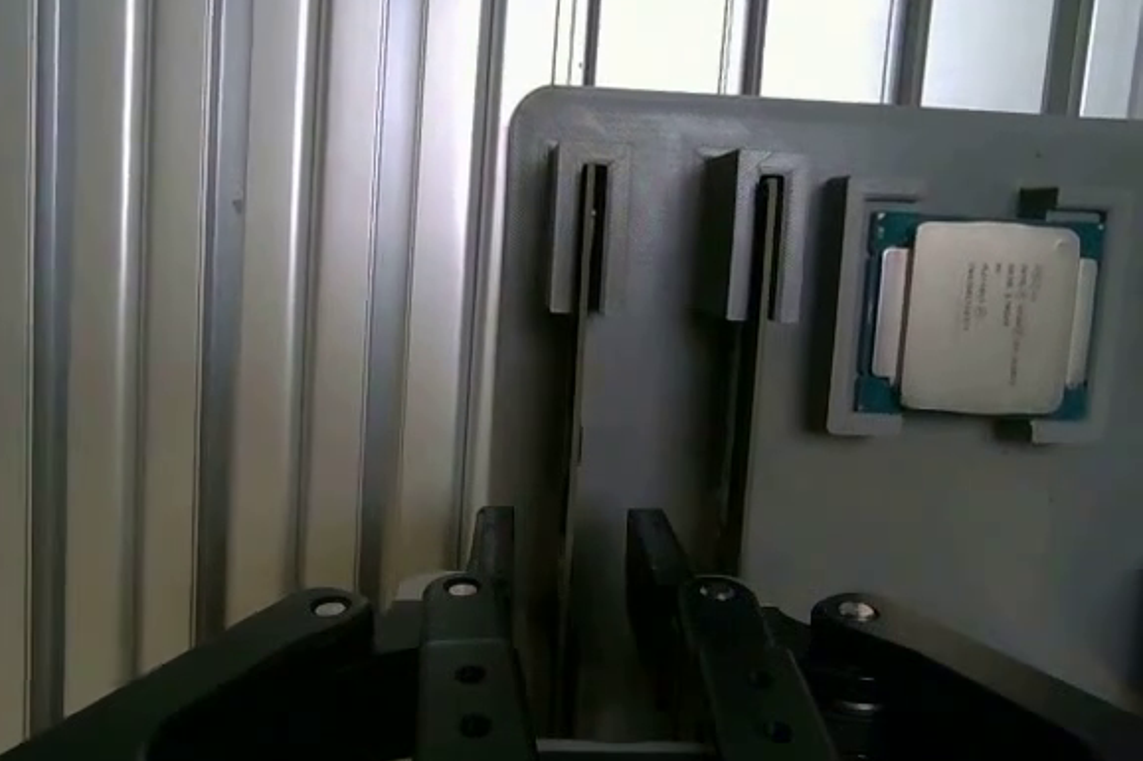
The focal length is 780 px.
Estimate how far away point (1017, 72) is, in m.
0.18
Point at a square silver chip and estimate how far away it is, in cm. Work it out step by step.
Position in the image: (991, 299)
Edge pixels: (980, 414), (999, 222)
Size in the image = √((999 − 980)² + (414 − 222)²) = 193 px
Actual size ≈ 4.3 cm
Depth = focal length × actual size / size in the image = 780 × 4.3 / 193 = 17.4 cm
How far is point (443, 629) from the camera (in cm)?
9.6
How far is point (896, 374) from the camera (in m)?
0.17
